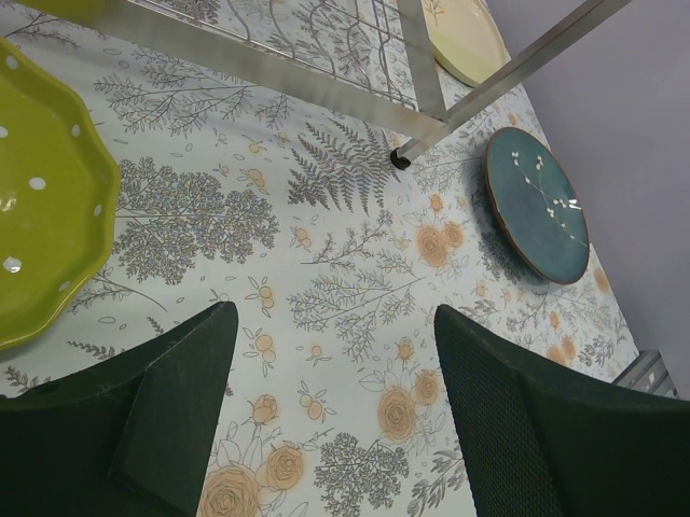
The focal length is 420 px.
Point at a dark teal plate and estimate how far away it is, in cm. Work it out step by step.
Position in the image: (535, 204)
Opposite edges: (499, 130), (574, 281)
Size in pixels = sqrt((574 - 499)^2 + (281 - 130)^2) = 169 px
True size ≈ 21.3 cm
Depth = focal length * true size / size in pixels = 420 * 21.3 / 169 = 52.9 cm
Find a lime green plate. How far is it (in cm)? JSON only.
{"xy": [58, 171], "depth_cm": 24.3}
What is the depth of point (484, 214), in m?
0.505
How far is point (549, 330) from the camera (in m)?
0.507
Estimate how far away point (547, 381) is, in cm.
7.9
